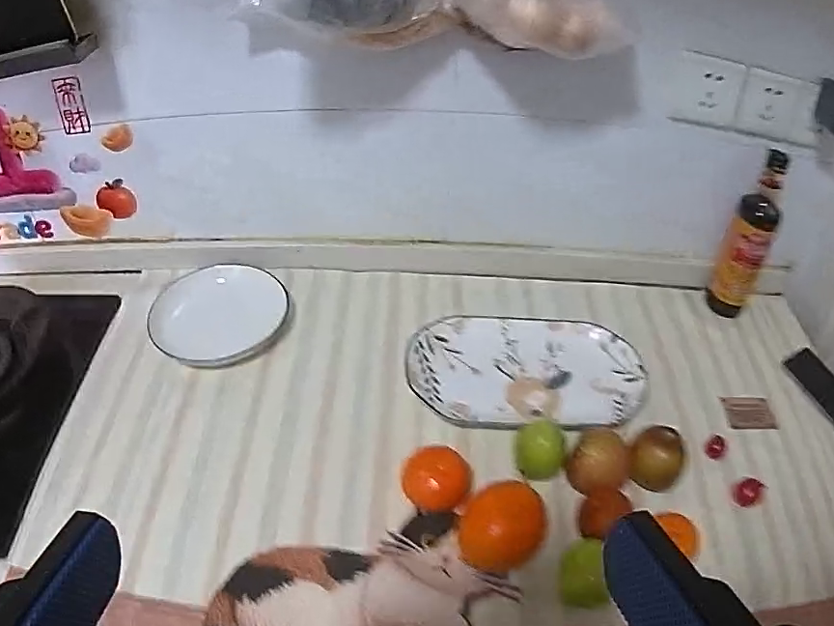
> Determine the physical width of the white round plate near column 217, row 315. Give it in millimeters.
180
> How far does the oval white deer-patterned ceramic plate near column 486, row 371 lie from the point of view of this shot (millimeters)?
654
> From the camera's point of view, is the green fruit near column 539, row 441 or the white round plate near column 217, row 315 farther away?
white round plate
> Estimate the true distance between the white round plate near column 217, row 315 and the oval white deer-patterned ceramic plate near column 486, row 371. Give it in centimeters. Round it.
34
